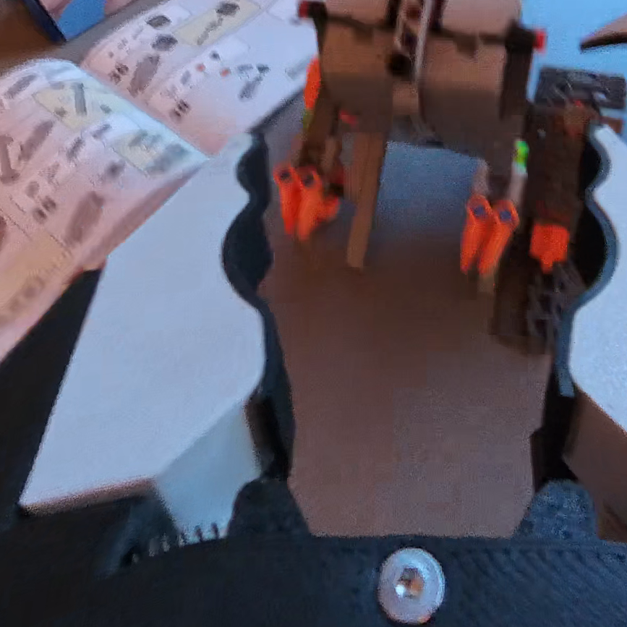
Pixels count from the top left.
Operator: Depth of point (371, 449) from the viewer?
Robot: 0.261 metres
Operator: Depth of point (11, 74) from the viewer?
Robot: 0.341 metres
Operator: Depth of point (165, 82) from the viewer?
Robot: 0.343 metres
Operator: Depth of point (30, 393) from the viewer?
Robot: 0.083 metres
Operator: Depth of point (455, 375) from the viewer?
Robot: 0.264 metres
Operator: Depth of point (86, 384) from the viewer?
Robot: 0.083 metres
Operator: is the camera less than 0.048 metres away from point (150, 461)
Write 1 for yes and 0 for no.
Robot: 0
